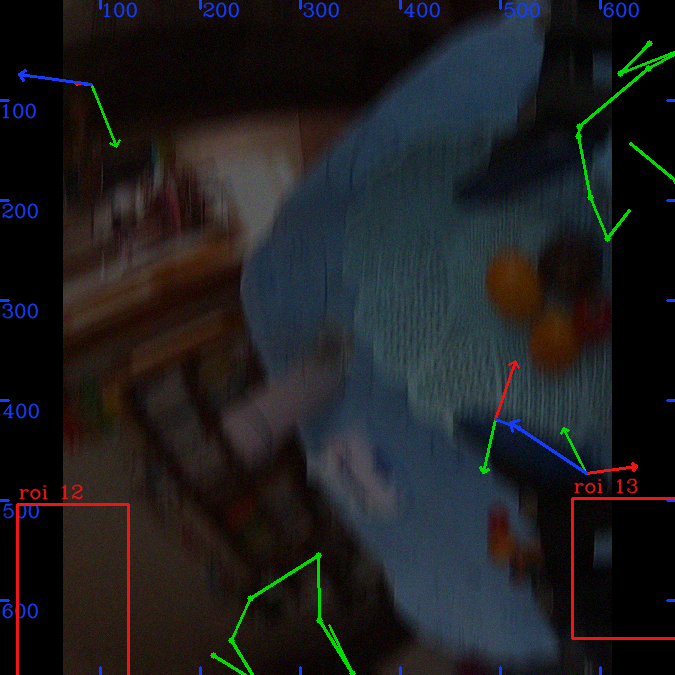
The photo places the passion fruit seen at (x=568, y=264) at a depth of 15.5 centimetres.
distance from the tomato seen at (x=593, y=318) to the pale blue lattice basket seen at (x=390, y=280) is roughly 15.1 centimetres
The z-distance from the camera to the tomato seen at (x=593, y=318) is 15.1 centimetres.
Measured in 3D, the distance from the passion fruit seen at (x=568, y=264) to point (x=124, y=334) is 143.5 centimetres.
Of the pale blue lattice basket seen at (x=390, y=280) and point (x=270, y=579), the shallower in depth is the pale blue lattice basket seen at (x=390, y=280).
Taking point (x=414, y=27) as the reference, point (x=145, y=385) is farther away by 47.2 centimetres.
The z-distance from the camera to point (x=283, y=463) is 170.9 centimetres.
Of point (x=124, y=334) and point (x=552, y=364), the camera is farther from point (x=124, y=334).
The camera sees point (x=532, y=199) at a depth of 16.9 centimetres.
